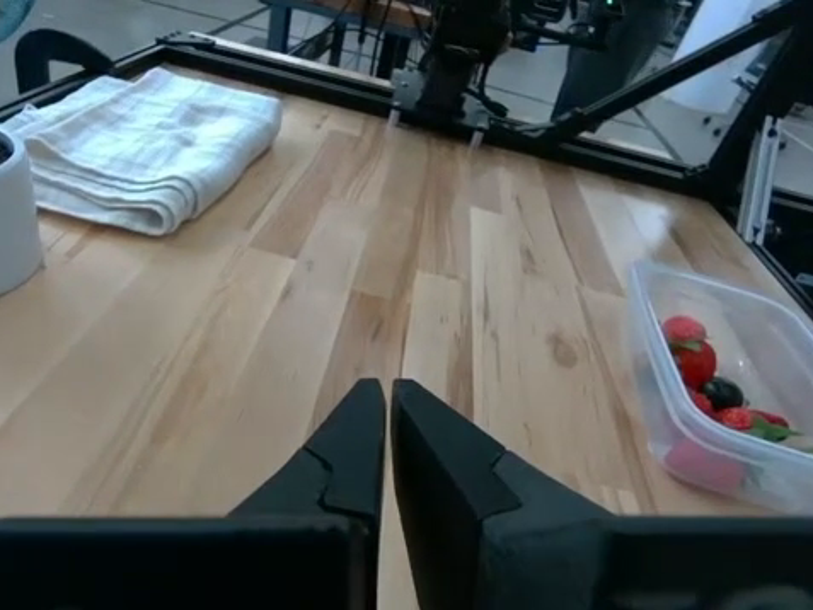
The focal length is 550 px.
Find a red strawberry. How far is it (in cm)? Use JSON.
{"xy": [699, 466], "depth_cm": 29.3}
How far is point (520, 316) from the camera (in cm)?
40.6
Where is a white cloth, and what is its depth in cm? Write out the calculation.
Position in the image: (145, 145)
Opposite edges: (15, 116), (241, 175)
Size in pixels = √((241 − 15)² + (175 − 116)²) = 234 px
Physical size ≈ 19.3 cm
Depth = focal length × physical size / size in pixels = 550 × 19.3 / 234 = 45.4 cm
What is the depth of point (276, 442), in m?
0.275
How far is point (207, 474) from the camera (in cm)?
25.3
